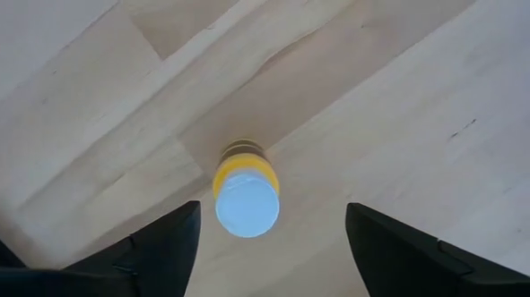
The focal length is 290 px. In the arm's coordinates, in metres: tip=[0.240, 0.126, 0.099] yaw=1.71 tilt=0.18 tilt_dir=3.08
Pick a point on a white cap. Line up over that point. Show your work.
White cap: pixel (247, 199)
Spot straight below the gripper: (268, 203)
Gap right in the picture ≈ -0.009 m
Gap up in the picture ≈ 0.002 m
Picture right, in the arm's axes = (cos(yaw), sin(yaw)) = (cos(1.71), sin(1.71)) = (-0.139, 0.990)
Picture up, in the arm's axes = (-sin(yaw), cos(yaw)) = (-0.990, -0.139)
Move = gap right · picture right + gap up · picture up = -0.009 · (-0.139, 0.990) + 0.002 · (-0.990, -0.139) = (-0.001, -0.009) m
New position = tip + move = (0.240, 0.126) + (-0.001, -0.009) = (0.239, 0.117) m
Length of the move = √((-0.001)² + (-0.009)²) = 0.009 m
Already lined up (within 0.02 m)? 0.009 < 0.02, so yes
